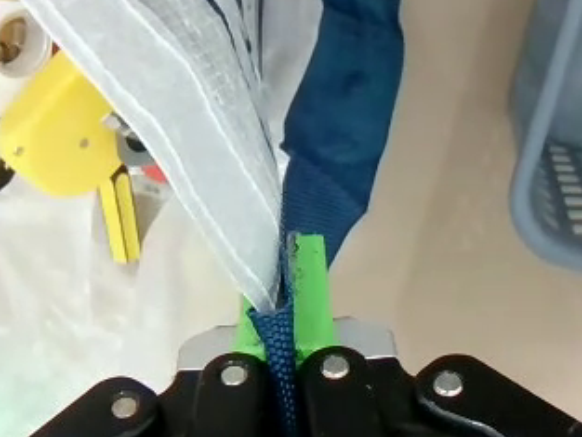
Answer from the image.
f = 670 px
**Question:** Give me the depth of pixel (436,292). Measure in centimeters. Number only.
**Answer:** 36

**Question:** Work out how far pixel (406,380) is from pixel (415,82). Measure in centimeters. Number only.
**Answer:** 24

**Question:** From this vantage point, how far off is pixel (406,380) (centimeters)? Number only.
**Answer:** 11

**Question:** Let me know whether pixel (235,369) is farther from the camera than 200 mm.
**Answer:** No.

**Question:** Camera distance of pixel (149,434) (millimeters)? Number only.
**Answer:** 100

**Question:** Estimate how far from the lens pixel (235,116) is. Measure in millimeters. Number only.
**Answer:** 124

